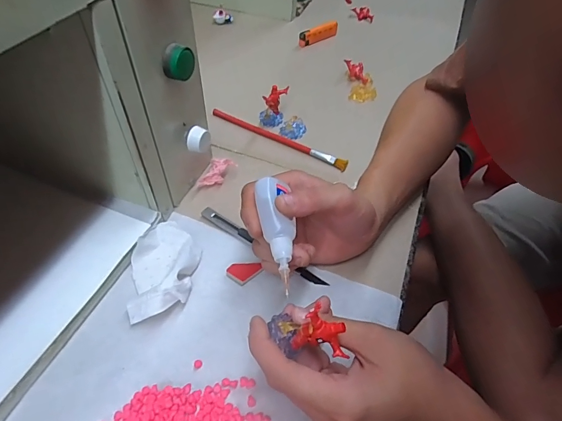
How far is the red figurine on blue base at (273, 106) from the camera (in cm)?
49.6
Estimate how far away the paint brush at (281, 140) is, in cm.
48.5
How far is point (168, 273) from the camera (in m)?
0.331
